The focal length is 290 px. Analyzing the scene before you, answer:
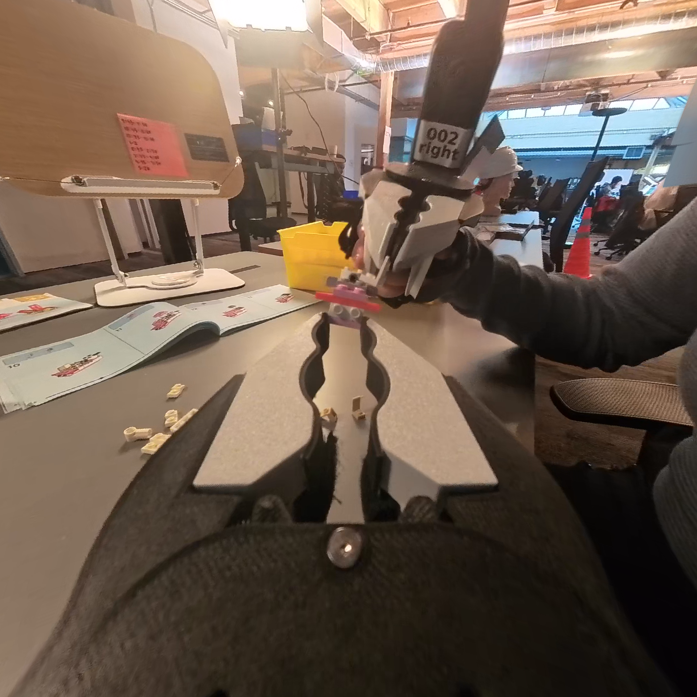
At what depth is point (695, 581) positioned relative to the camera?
20.2 cm

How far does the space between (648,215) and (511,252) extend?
15.124 feet

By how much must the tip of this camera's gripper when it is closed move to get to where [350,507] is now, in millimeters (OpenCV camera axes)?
(1, 111, 24)

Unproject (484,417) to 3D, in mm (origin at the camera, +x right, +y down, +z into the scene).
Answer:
(37, 19, 81)

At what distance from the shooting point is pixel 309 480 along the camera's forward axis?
0.237 ft

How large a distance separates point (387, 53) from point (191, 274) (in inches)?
249.95

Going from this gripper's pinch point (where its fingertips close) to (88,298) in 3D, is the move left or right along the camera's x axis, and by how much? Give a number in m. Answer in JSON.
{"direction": "left", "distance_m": 0.419}

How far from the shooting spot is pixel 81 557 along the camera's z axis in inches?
5.79

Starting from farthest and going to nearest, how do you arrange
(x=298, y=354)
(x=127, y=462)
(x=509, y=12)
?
(x=509, y=12)
(x=127, y=462)
(x=298, y=354)

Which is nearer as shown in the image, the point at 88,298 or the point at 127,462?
the point at 127,462

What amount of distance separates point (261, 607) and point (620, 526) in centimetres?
34.5

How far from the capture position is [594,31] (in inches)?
148.93

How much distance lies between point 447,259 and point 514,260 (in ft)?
0.34

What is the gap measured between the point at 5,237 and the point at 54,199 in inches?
22.02

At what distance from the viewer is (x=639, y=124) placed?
15.502 ft

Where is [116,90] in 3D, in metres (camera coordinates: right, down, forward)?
(-0.335, -0.374, 0.423)

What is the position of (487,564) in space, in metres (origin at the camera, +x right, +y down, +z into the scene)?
(0.023, 0.036, 0.048)

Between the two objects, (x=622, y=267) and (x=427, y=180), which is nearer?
(x=427, y=180)

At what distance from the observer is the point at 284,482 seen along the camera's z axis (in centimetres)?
6.7

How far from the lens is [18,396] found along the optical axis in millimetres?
254

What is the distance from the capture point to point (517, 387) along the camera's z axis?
0.29 metres

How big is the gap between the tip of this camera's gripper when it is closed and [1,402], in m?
0.31

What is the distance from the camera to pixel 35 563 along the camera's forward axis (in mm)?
144

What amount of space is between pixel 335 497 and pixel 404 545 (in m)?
0.14

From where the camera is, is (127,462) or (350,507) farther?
(127,462)

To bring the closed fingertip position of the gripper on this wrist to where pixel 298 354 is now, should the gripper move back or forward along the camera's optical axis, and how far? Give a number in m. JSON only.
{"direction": "back", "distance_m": 0.048}

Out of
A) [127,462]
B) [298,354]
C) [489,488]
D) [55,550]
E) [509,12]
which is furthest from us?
[509,12]
